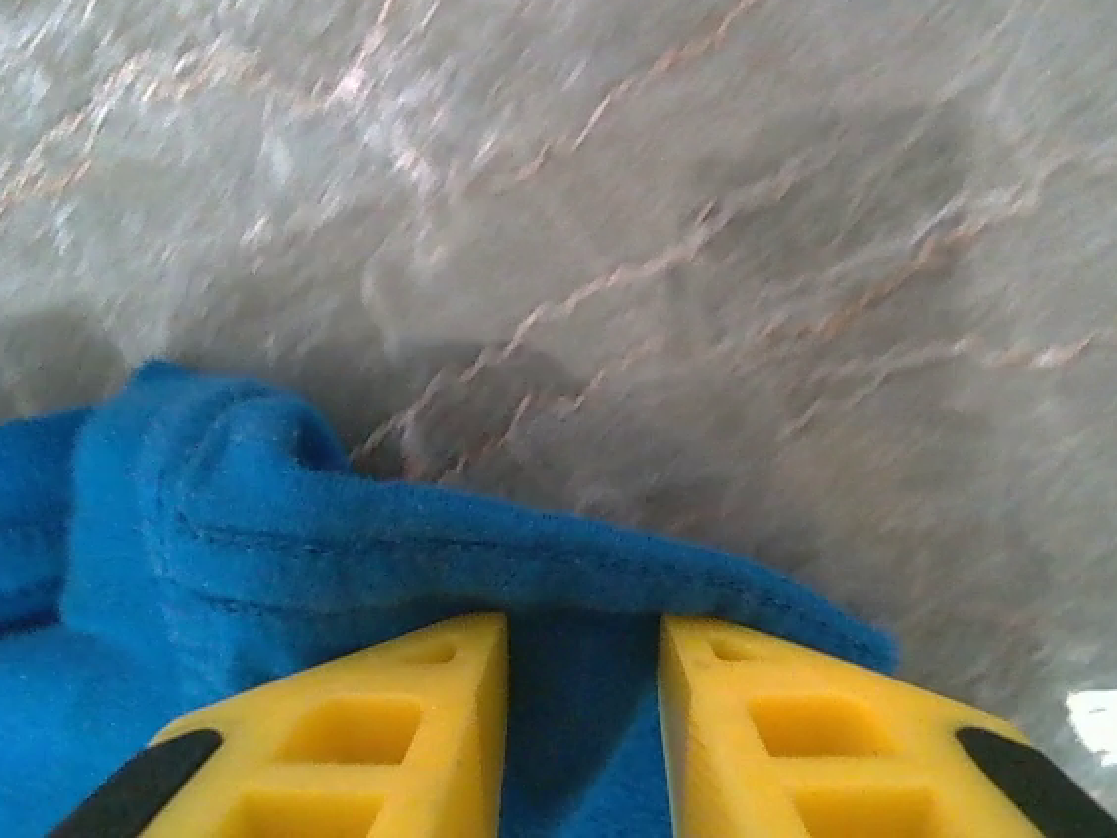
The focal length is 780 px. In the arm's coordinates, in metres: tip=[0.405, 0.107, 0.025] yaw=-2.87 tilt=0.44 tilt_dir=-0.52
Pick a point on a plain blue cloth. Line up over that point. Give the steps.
Plain blue cloth: at (163, 549)
Going straight down, the gripper lands at: (585, 647)
Offset right in the image ~ -0.047 m
Offset up in the image ~ 0.012 m
Image right, in the arm's axes = (cos(yaw), sin(yaw)) = (cos(-2.87), sin(-2.87)) = (-0.963, -0.268)
Image up, in the arm's axes = (-sin(yaw), cos(yaw)) = (0.268, -0.963)
Move = offset right * image right + offset up * image up = -0.047 * (-0.963, -0.268) + 0.012 * (0.268, -0.963) = (0.048, 0.001) m
New position = tip + move = (0.405, 0.107) + (0.048, 0.001) = (0.453, 0.108) m
Length of the move = sqrt(0.048**2 + 0.001**2) = 0.048 m
Already lined up (within 0.02 m)? 0.048 >= 0.02, so no
